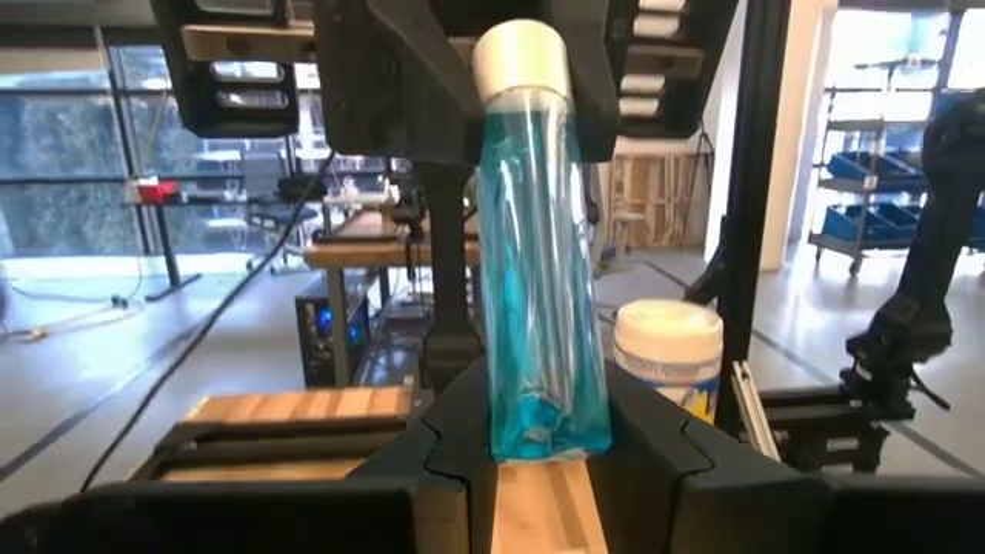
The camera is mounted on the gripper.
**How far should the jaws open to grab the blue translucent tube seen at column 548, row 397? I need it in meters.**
about 0.019 m

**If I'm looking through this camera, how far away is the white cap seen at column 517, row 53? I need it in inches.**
about 3.9 in

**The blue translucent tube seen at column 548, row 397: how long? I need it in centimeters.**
about 6.6 cm

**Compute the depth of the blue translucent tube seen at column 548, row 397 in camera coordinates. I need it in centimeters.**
about 7.7 cm

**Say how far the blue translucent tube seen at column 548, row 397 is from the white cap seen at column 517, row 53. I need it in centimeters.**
about 6.7 cm

